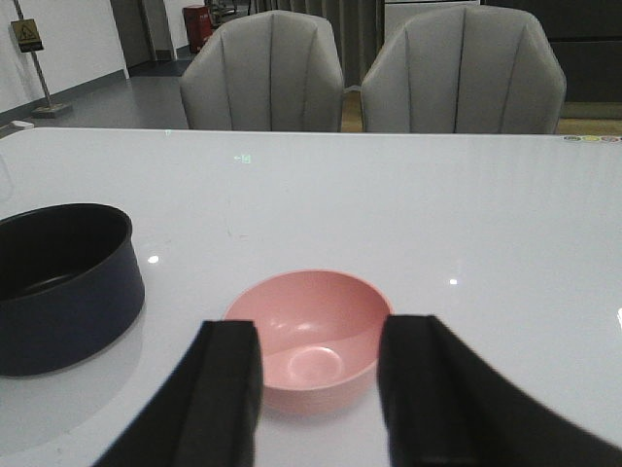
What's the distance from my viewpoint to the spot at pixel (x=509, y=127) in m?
1.172 m.

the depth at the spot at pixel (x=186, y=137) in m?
0.963 m.

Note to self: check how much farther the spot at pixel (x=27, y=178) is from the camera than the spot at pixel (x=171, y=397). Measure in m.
0.747 m.

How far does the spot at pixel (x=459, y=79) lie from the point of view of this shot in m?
1.231 m.

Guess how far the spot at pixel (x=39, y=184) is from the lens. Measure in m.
0.808 m.

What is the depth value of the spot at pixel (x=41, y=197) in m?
0.761 m.

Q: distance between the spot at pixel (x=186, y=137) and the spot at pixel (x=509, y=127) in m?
0.767 m.

